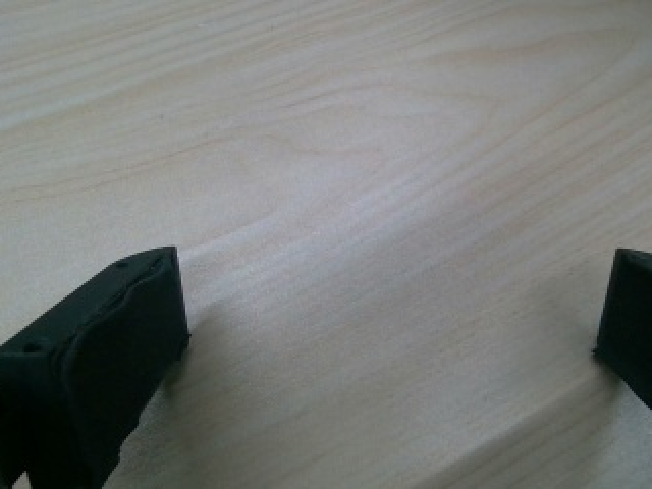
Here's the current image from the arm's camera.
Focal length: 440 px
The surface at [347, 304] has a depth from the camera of ten centimetres.
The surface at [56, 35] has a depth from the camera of fifteen centimetres.
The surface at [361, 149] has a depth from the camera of twelve centimetres.
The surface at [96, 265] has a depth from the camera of eleven centimetres.
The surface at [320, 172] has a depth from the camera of twelve centimetres.
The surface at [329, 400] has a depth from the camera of nine centimetres.
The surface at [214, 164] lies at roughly twelve centimetres from the camera.
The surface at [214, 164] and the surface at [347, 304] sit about five centimetres from each other.
